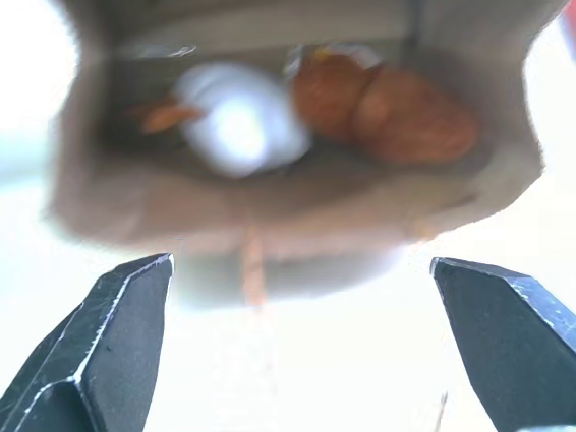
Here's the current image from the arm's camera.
Query: Depth of the white bird at 238,121 from the viewer?
Result: 8 in.
Query: Check which of the surface at 200,120 and the surface at 136,285 is farther from the camera.
Result: The surface at 200,120.
Query: How far off is the brown teddy bear at 386,107 from the white bird at 238,121?
Result: 3 in.
Query: How far does the camera sit from the surface at 293,137?
Result: 8 in.
Query: The surface at 375,104 is how far from the camera?
Result: 7 in.
